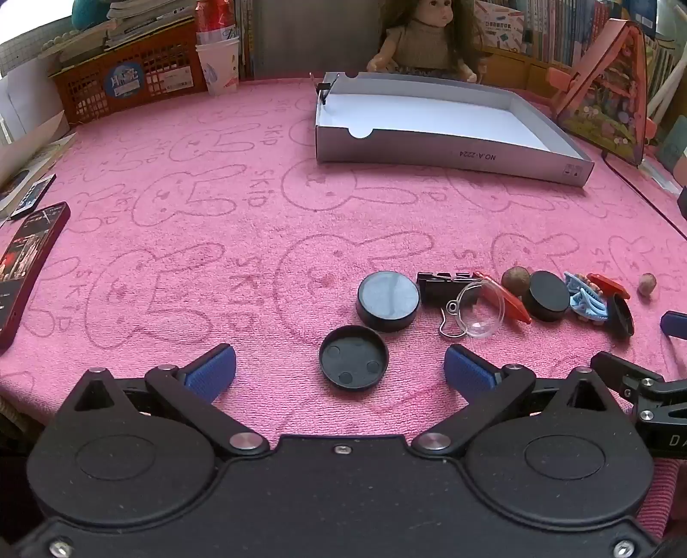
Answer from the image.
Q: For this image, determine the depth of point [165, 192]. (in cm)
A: 25.6cm
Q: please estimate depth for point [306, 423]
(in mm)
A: 135mm
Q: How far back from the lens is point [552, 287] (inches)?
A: 6.9in
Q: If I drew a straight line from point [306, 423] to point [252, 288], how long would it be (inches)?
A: 3.4in
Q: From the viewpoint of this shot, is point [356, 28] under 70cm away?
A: yes
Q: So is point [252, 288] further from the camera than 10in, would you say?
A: no
